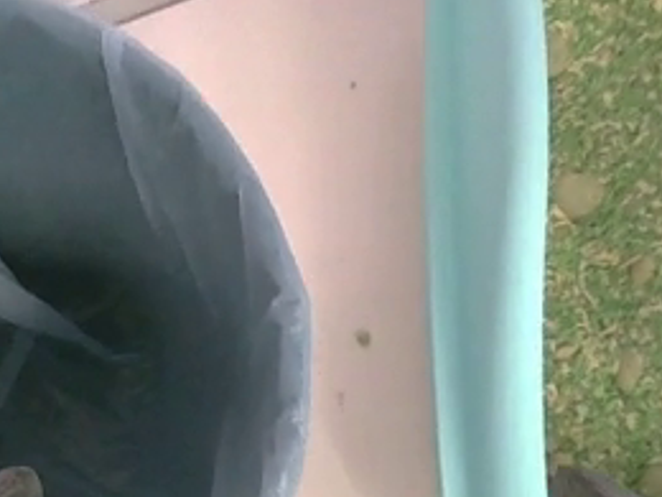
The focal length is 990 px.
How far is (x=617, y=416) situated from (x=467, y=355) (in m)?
0.128

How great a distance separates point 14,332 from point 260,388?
181 millimetres

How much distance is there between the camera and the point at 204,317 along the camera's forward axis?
363 millimetres

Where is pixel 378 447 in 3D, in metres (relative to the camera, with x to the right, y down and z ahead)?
(0.025, 0.108, 0.533)

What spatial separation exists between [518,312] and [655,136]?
0.222m

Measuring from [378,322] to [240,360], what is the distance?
25.5 cm

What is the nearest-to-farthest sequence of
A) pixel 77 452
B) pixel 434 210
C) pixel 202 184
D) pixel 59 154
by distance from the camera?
pixel 202 184 → pixel 59 154 → pixel 77 452 → pixel 434 210

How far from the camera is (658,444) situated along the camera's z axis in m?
0.521

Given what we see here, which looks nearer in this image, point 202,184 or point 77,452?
point 202,184

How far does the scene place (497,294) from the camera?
0.427 meters

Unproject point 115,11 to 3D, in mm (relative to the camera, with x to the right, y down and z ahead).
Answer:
(-133, -145, 630)

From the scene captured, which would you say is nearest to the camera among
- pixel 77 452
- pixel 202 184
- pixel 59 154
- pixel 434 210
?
pixel 202 184

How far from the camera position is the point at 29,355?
426mm

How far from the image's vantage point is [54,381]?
1.416 ft

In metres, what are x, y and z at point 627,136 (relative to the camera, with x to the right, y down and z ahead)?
(0.171, -0.064, 0.588)

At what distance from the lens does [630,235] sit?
559 millimetres

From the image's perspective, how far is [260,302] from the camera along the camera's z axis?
279mm

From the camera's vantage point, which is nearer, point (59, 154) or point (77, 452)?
point (59, 154)

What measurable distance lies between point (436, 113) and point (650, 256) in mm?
149

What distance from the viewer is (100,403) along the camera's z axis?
43.2 centimetres

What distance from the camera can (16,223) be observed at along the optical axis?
376 mm

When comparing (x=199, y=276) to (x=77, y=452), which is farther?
(x=77, y=452)

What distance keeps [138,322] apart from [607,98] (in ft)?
1.051
